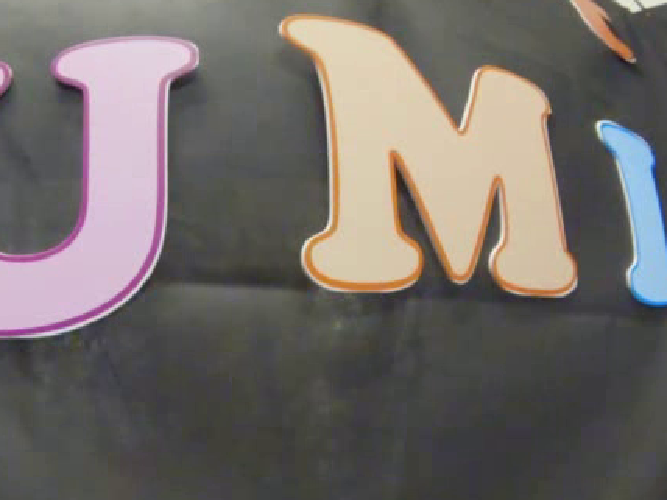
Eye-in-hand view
Between pixel (404, 298) and pixel (105, 492), the nearer to the camera turns out to be pixel (105, 492).
The estimated distance from pixel (404, 298) to pixel (197, 262) is seven inches.
Pixel (455, 97) lies at a distance from pixel (105, 492) of about twenty inches.
